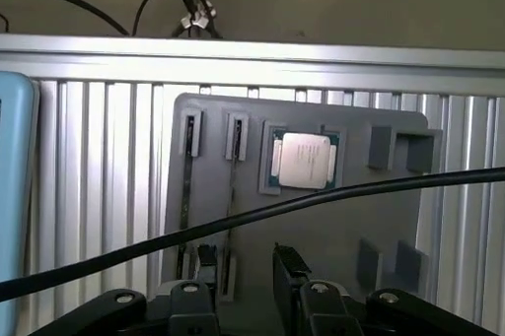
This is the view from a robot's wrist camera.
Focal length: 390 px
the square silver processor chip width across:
48 mm
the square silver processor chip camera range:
303 mm
